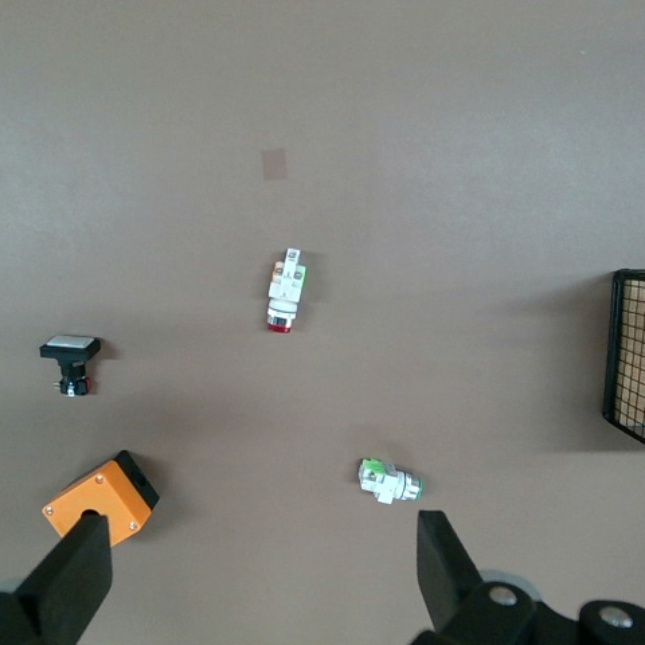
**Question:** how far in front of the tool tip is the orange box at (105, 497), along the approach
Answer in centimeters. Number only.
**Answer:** 34.0

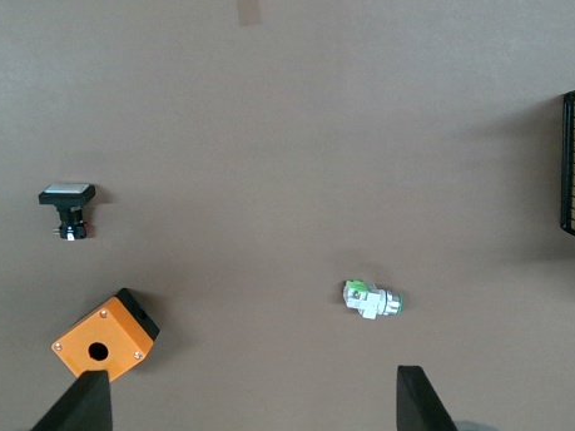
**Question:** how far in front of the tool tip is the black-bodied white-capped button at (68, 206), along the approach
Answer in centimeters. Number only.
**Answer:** 36.3

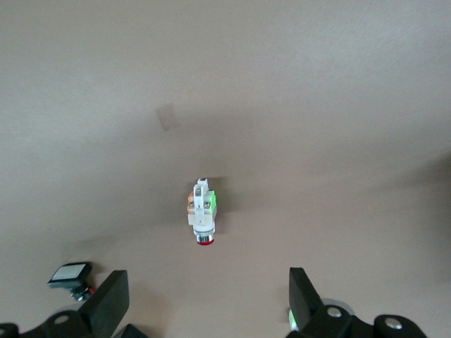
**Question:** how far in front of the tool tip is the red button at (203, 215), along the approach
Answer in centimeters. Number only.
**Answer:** 16.7

